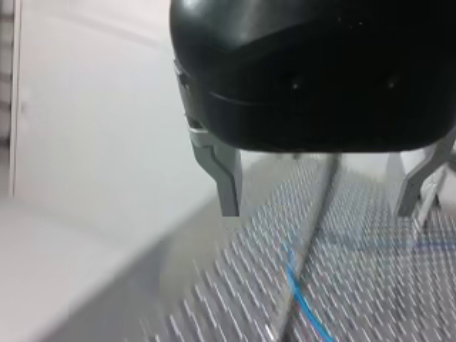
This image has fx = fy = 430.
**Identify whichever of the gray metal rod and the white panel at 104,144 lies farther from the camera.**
white panel

